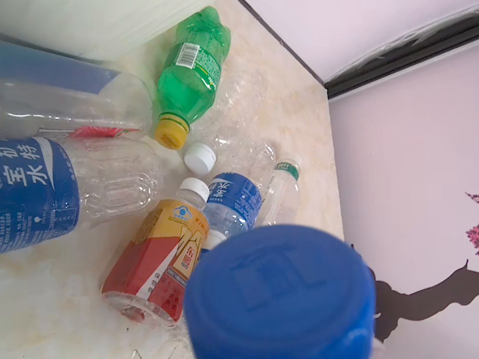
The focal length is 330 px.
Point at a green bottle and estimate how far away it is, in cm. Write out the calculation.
Pixel: (189, 80)
Edges: (163, 69), (218, 85)
Span in the image = √((218 − 163)² + (85 − 69)²) = 57 px
Real span ≈ 5.6 cm
Distance = focal length × real span ÷ span in the image = 330 × 5.6 ÷ 57 = 32.4 cm
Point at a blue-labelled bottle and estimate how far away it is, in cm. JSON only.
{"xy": [7, 90], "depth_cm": 19.8}
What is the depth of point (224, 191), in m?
0.351
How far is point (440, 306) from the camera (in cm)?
67.7
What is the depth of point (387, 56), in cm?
78.0
